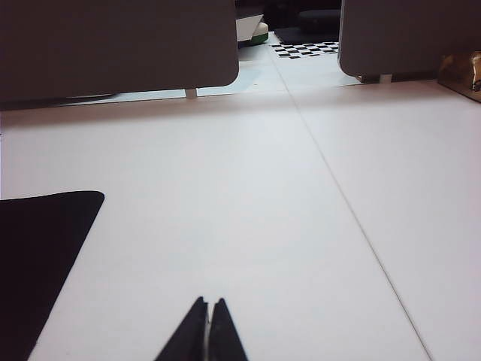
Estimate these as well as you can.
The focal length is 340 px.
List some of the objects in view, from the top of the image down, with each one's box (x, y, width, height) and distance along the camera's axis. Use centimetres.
gray desk divider panel: [0, 0, 238, 102]; 62.9 cm
gray desk divider panel: [339, 0, 142, 76]; 66.0 cm
black plastic object: [298, 10, 42, 24]; 115.1 cm
white and green object: [250, 22, 18, 23]; 112.2 cm
black plastic object: [274, 27, 65, 18]; 117.1 cm
black and white checkerboard: [271, 42, 67, 17]; 103.5 cm
black plastic object: [0, 191, 104, 170]; 34.7 cm

